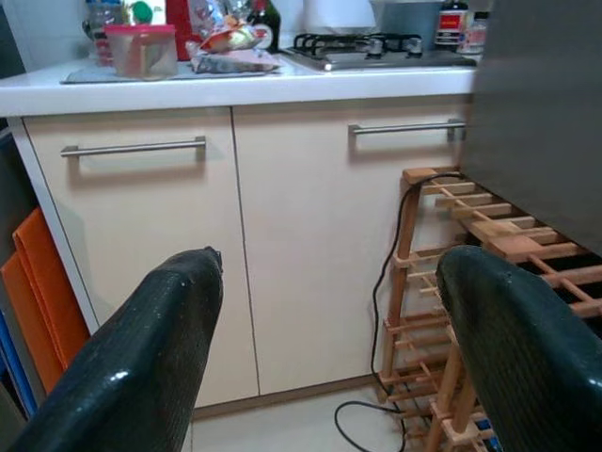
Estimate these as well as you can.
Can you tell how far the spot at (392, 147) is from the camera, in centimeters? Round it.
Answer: Close to 66 cm.
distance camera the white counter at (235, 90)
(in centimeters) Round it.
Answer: I'd say 56 cm.
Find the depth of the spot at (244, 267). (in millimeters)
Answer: About 716 mm.
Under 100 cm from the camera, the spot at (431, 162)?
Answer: Yes.
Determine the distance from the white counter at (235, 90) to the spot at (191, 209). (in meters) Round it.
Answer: approx 0.21 m
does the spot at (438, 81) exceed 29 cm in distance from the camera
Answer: Yes.
